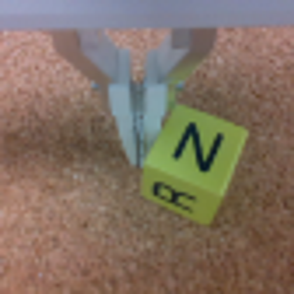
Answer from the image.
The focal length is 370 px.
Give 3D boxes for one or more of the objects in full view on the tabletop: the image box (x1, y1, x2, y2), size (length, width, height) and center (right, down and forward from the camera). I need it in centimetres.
- yellow letter cube: [140, 105, 248, 224]; [5.2, 3.7, 3.8]; [2.2, 0.3, 16.9] cm

